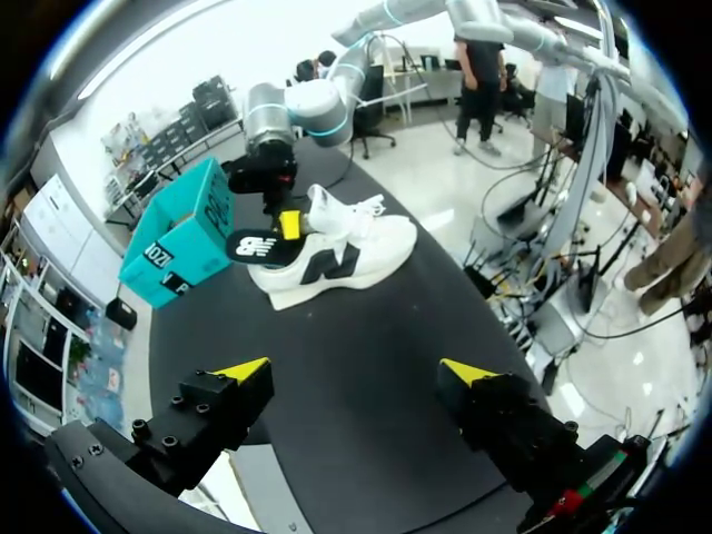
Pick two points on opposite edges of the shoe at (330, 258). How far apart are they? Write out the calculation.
Actual span ≈ 23.4 cm
Edges: (294, 305), (380, 196)
Apparent span = √((380 - 294)² + (305 - 196)²) = 139 px
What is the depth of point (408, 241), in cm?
38.6
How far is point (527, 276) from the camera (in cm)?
94.3
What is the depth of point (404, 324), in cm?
34.7
